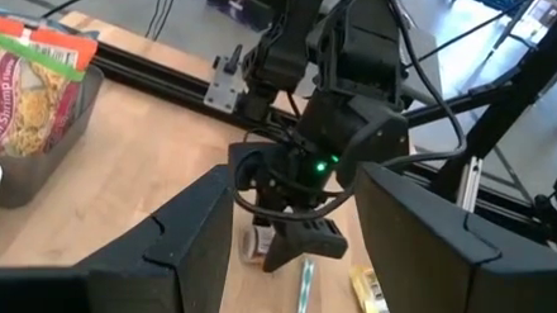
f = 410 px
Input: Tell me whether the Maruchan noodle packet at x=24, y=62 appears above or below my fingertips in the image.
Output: Above.
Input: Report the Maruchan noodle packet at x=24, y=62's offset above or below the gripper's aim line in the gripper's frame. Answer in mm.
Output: Down 49 millimetres.
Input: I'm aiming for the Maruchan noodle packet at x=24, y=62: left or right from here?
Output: Left.
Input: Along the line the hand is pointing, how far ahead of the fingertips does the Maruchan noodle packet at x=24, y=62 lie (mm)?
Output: 317 millimetres.
